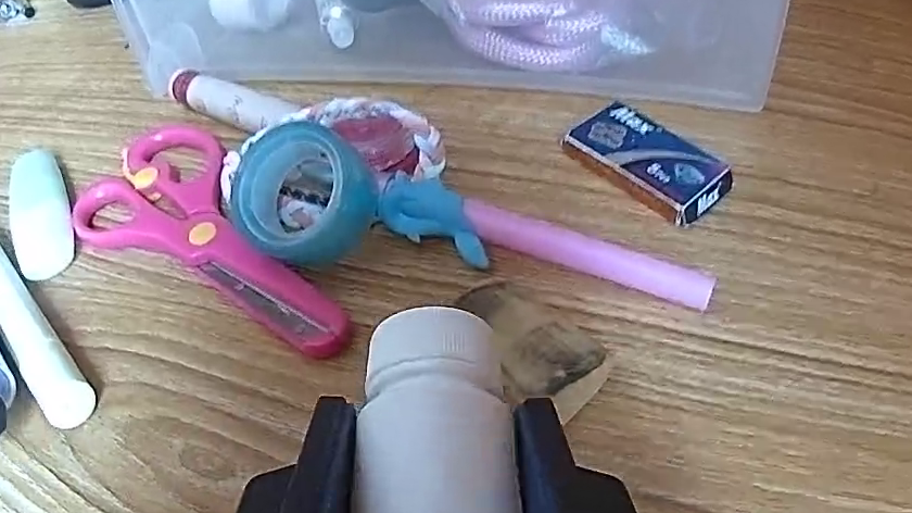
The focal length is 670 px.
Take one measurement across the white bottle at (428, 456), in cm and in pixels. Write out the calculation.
Physical span ~ 2.5 cm
Edge pixels: (356, 456), (514, 456)
Apparent span = 514 - 356 = 158 px
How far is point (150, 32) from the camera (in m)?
0.253
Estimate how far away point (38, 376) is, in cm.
16.1
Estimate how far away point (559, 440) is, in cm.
10.0
